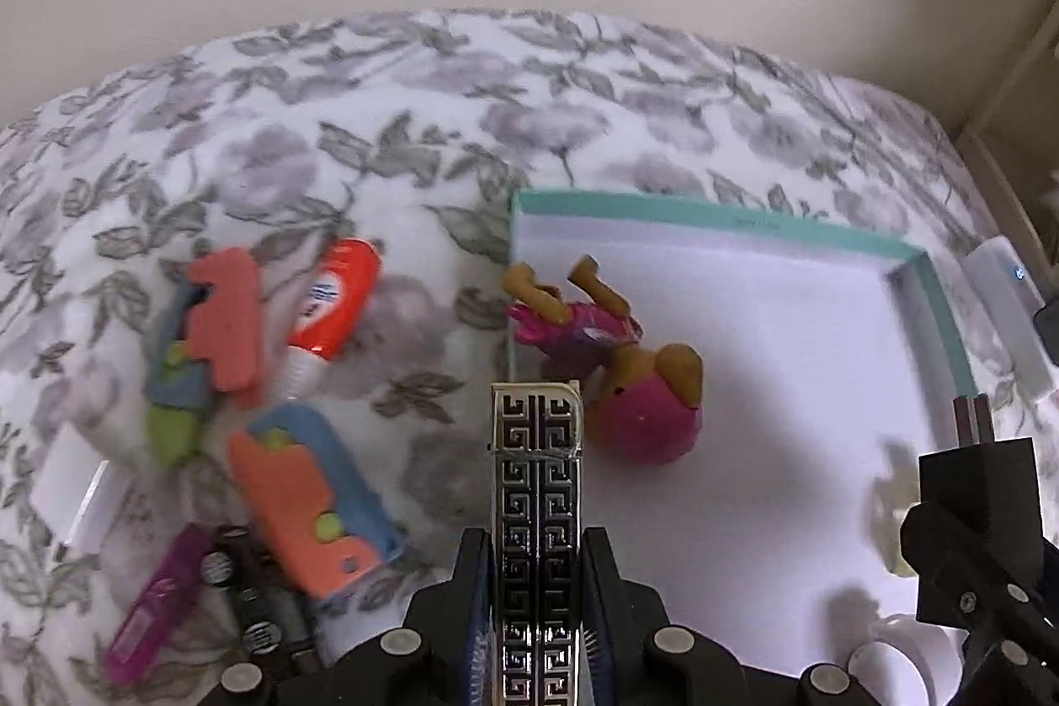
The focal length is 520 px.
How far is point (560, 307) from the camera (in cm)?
16.9
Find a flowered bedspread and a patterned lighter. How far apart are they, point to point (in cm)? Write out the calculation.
Flowered bedspread: at (182, 146), depth: about 24.3 cm
Patterned lighter: at (537, 419), depth: about 11.2 cm
Difference in the image plane: about 27.9 cm
Depth difference = 24.3 - 11.2 = 13.1 cm
Distance = sqrt(difference in the image plane^2 + depth difference^2) = sqrt(27.9^2 + 13.1^2) = 30.8 cm
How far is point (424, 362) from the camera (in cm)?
20.3
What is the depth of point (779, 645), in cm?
17.0
